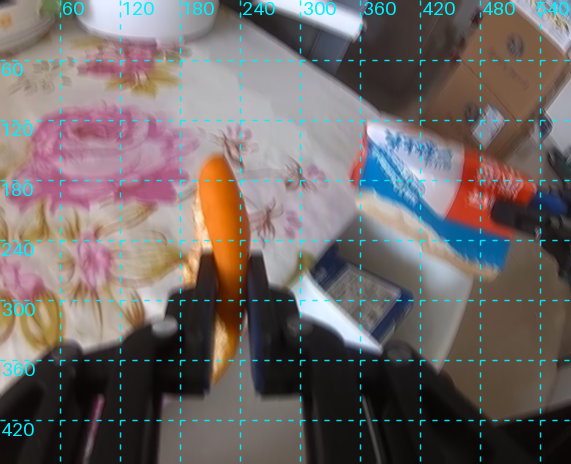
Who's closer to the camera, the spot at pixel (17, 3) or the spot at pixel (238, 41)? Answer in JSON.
{"result": "spot at pixel (17, 3)"}
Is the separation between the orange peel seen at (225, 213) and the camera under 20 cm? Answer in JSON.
{"result": true}
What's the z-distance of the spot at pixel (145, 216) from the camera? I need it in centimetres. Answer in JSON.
{"result_cm": 23.2}
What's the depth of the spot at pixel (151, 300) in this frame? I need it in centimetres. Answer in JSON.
{"result_cm": 20.4}
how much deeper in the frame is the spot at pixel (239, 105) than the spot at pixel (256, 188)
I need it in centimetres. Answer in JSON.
{"result_cm": 5.4}
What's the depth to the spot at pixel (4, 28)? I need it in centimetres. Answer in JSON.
{"result_cm": 21.5}
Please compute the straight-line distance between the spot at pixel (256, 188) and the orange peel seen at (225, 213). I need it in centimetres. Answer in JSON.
{"result_cm": 17.5}
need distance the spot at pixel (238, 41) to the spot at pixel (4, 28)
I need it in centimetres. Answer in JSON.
{"result_cm": 33.6}
